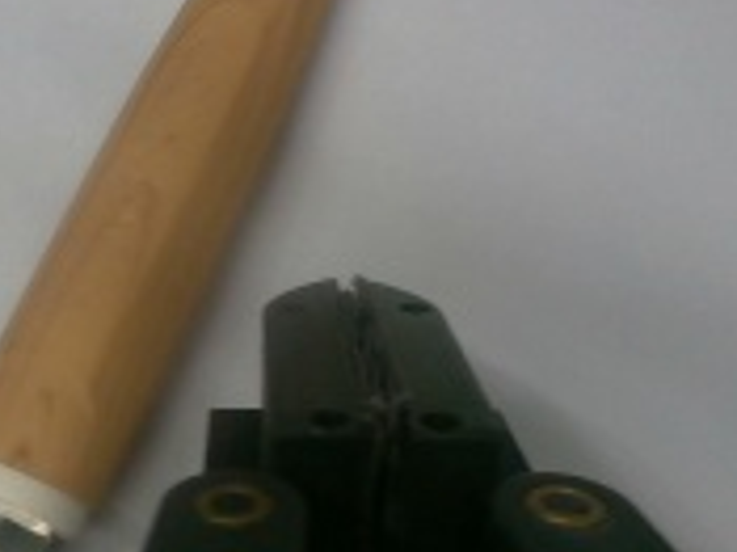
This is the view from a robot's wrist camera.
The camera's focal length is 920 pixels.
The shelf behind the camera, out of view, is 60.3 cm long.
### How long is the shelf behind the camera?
60.3 cm

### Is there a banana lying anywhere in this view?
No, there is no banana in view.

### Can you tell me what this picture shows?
A dark two-jawed gripper with its jaws nearly closed is seen over a plain pale surface, beside a wooden rod-like piece with a whitish band at its lower end.

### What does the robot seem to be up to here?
It may be getting ready to pick something up, though the picture alone doesn't make the task certain.

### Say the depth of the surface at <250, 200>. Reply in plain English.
From the lens, the surface at <250, 200> is about 14 centimeters away.

